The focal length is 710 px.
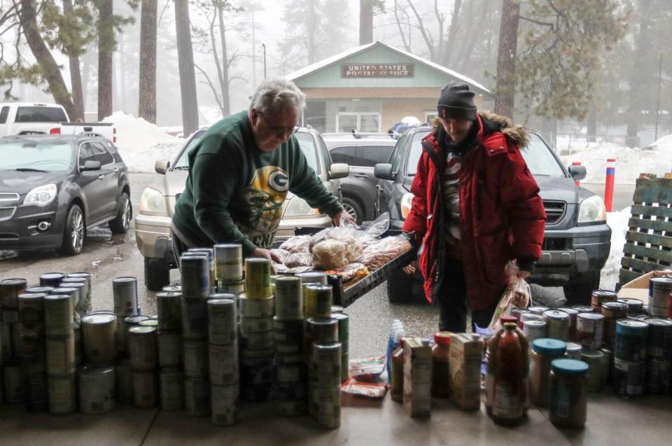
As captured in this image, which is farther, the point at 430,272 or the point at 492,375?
the point at 430,272

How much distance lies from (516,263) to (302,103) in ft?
5.20

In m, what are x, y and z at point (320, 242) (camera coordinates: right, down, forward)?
(-0.09, 0.12, 4.32)

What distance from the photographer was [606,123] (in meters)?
55.3

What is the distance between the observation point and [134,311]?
3020 mm

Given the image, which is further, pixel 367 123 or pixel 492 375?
pixel 367 123

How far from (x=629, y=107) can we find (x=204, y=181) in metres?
56.3

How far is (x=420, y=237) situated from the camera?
4.45m

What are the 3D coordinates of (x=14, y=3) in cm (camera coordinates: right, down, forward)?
(-1029, -701, 2273)

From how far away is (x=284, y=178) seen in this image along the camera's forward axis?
3.95m

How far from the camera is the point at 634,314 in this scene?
133 inches

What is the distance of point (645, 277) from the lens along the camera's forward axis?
546 cm

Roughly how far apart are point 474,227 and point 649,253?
3.62 metres

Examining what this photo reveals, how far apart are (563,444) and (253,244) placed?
1.90 metres

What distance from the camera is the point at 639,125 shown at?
6319cm

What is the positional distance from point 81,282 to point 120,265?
745cm

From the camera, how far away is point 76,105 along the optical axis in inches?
1287

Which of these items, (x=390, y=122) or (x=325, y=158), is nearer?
(x=325, y=158)

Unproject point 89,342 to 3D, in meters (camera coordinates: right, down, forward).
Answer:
(-0.98, 0.48, 2.82)

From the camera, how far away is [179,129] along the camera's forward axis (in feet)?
178

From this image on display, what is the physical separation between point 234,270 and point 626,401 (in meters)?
1.75

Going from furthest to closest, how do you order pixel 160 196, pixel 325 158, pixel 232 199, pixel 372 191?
pixel 372 191
pixel 325 158
pixel 160 196
pixel 232 199

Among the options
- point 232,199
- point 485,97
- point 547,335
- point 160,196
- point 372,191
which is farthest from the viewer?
point 485,97
